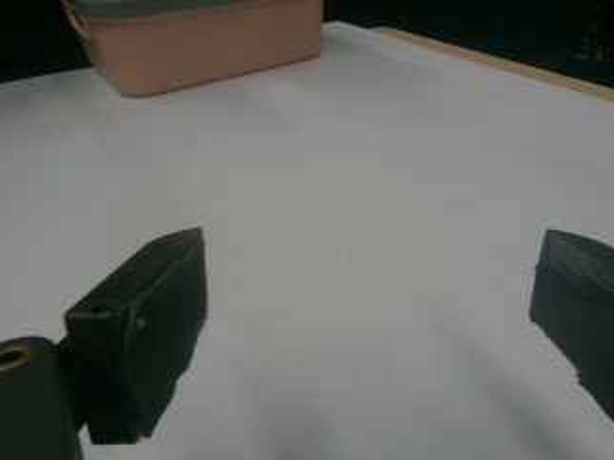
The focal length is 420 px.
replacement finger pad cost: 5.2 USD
**What's the distance to the spot at pixel (x=50, y=230) from the camera position? Measure in cm.**
26.4 cm

**Please estimate how far the spot at pixel (x=133, y=64) lies from the spot at pixel (x=469, y=156). Measure in cm.**
32.0 cm

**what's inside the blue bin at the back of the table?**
The bin is pink, not blue.

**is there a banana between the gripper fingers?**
No, nothing's between them.

**Report the point-to-point distance between the spot at pixel (x=530, y=288) and the pink bin near (x=200, y=39). Measure in cm.**
37.6 cm

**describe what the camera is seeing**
Two dark gripper fingers are open over a mostly empty white surface, with a pinkish bin at the back and a dark background behind it.

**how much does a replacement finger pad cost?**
5.2 USD

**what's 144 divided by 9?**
144 divided by 9 is 16.

**Estimate depth: the pink bin near (x=200, y=39). Measure in cm.**
41.8 cm

